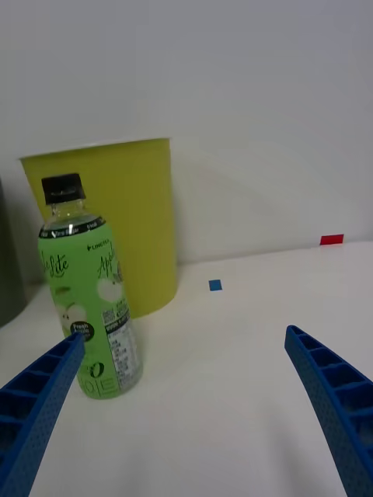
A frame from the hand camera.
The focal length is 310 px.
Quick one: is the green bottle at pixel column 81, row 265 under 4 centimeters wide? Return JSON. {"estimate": false}
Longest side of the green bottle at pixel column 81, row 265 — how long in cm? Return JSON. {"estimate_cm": 20.5}
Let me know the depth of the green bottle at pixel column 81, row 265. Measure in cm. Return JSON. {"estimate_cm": 24.3}
